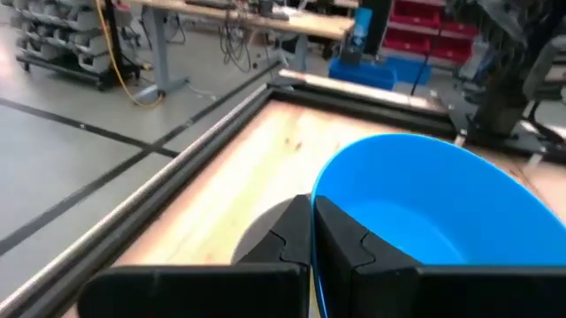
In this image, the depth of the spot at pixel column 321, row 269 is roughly 0.086m.
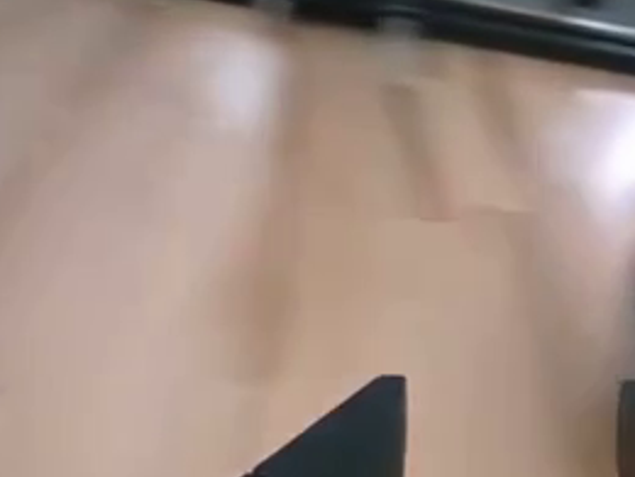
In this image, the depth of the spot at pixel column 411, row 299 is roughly 0.366m.
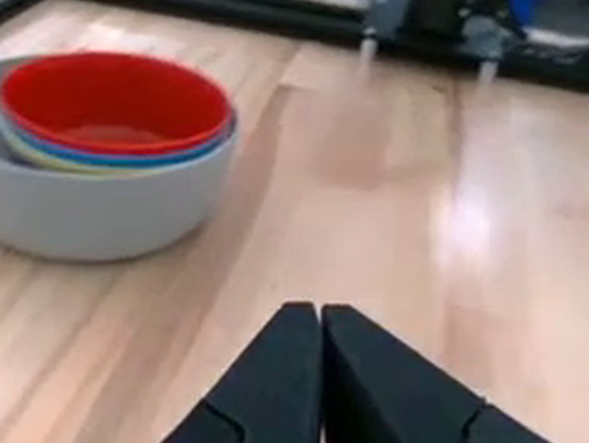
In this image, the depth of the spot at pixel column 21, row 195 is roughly 0.358m.
